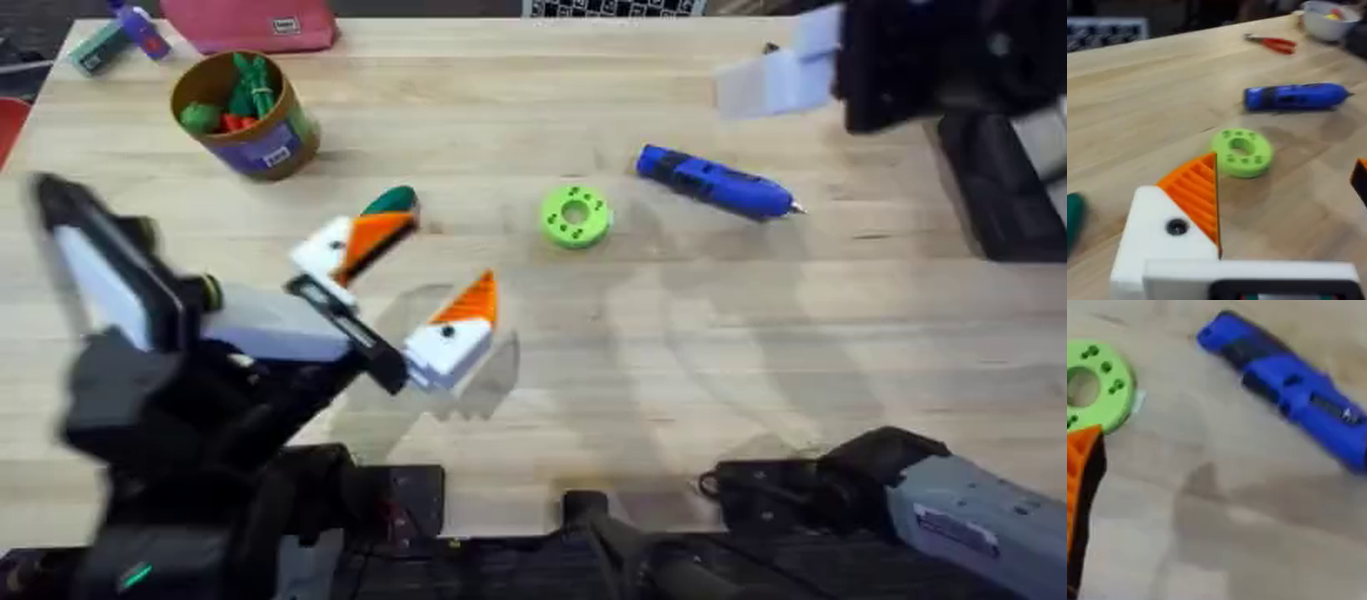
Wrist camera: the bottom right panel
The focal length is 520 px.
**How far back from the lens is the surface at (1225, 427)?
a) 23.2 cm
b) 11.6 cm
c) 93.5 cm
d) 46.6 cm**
d

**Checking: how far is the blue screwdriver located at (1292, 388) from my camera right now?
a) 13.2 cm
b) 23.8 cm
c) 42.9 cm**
c

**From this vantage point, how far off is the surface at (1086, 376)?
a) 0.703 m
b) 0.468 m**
b

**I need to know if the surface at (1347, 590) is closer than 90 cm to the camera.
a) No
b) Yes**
b

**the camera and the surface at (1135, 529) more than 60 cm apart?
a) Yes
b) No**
b

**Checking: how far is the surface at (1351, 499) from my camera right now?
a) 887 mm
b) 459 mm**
b

